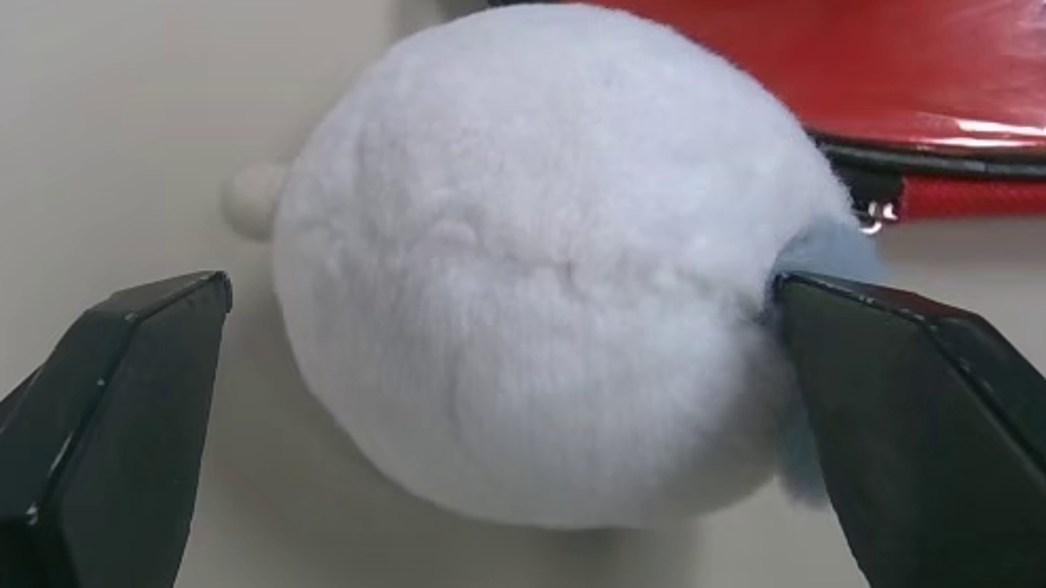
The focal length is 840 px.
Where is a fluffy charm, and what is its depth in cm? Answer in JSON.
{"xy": [542, 223], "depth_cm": 9.0}
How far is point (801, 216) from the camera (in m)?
0.099
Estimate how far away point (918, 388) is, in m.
0.072
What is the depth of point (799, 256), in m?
0.098
